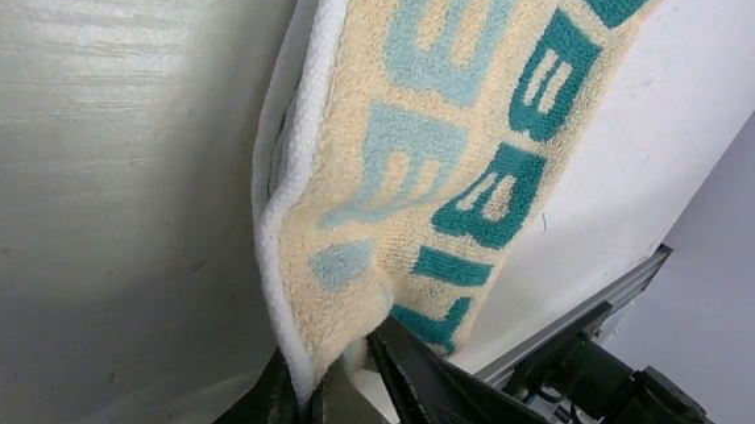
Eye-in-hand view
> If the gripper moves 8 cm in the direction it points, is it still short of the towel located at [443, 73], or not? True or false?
False
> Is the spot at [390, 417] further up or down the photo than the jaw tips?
Down
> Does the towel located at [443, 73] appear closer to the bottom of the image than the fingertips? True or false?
False
